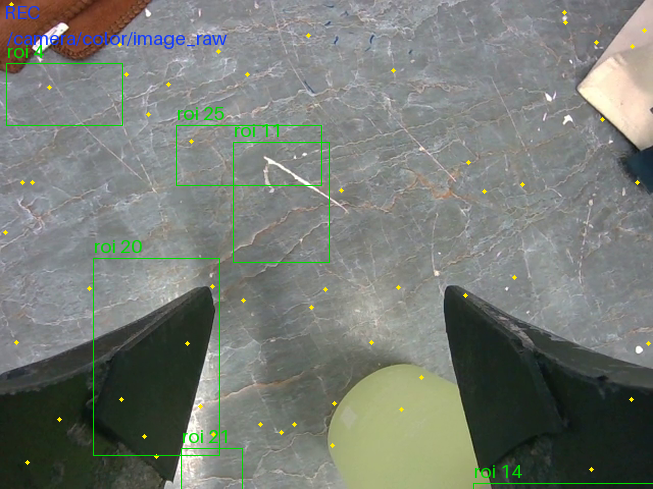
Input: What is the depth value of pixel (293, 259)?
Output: From the lens, pixel (293, 259) is about 27 centimetres away.
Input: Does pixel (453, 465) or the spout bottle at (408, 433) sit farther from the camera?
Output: Depth comparison of pixel (453, 465) and the spout bottle at (408, 433): the farther is the spout bottle at (408, 433).
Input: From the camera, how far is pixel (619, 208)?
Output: Judging by eye, pixel (619, 208) is 34 centimetres from the camera.
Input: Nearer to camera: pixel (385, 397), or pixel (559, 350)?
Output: Between pixel (385, 397) and pixel (559, 350), the lens is nearest to pixel (559, 350).
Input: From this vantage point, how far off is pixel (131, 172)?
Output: In this image, the depth of pixel (131, 172) is roughly 25 centimetres.
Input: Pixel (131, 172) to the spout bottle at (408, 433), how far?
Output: The distance from pixel (131, 172) to the spout bottle at (408, 433) is 22 centimetres.
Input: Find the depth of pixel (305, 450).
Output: The distance between the lens and pixel (305, 450) is 26 centimetres.
